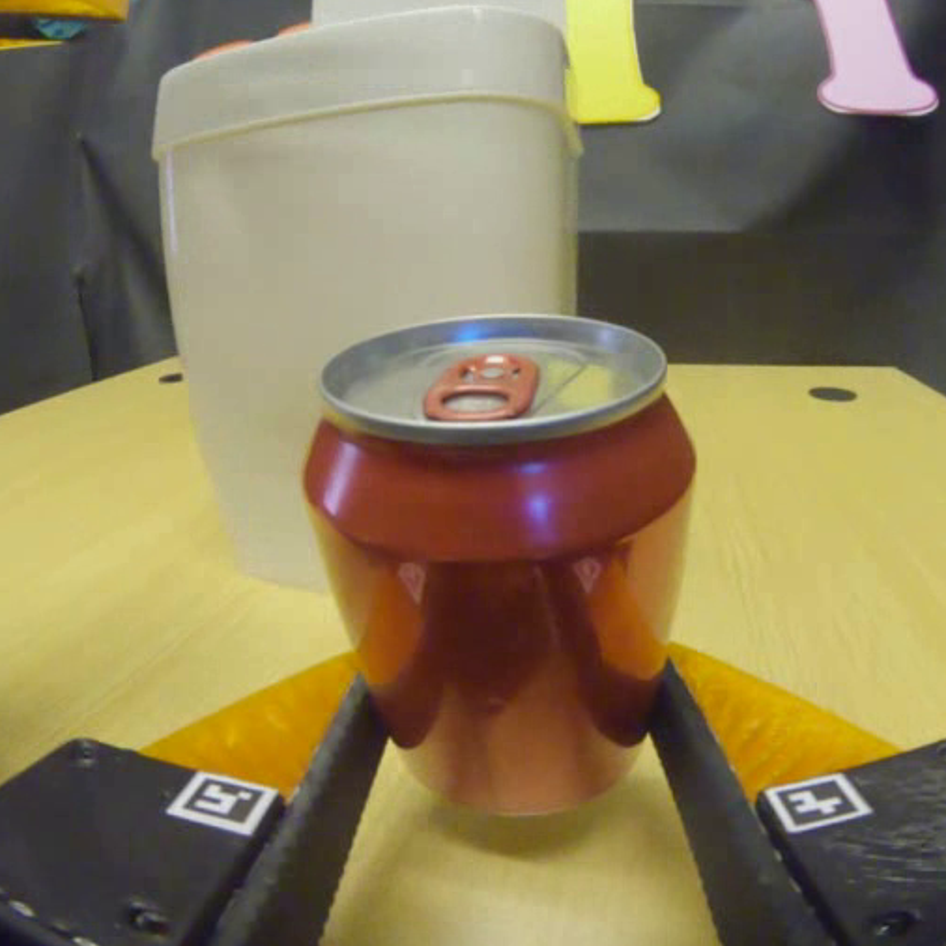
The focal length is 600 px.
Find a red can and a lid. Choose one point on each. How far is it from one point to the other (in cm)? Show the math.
Red can: at (496, 477), depth: about 7.6 cm
Lid: at (481, 380), depth: about 9.2 cm
Difference in the image plane: about 1.5 cm
Depth difference = 9.2 - 7.6 = 1.6 cm
Total distance = sqrt(difference in the image plane^2 + depth difference^2) = sqrt(1.5^2 + 1.6^2) = 2.2 cm
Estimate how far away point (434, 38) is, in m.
0.20
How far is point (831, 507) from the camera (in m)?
0.35
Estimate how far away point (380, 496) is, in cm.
7.8
